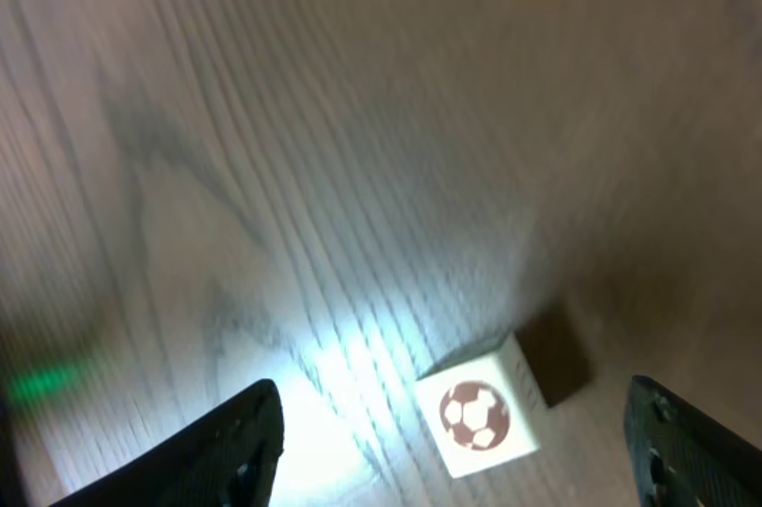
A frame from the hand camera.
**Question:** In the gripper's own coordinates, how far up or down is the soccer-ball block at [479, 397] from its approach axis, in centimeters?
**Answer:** down by 2.3 centimeters

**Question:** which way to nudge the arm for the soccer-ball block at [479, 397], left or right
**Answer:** right

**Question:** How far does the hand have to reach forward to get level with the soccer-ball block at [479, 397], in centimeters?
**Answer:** 3.2 centimeters

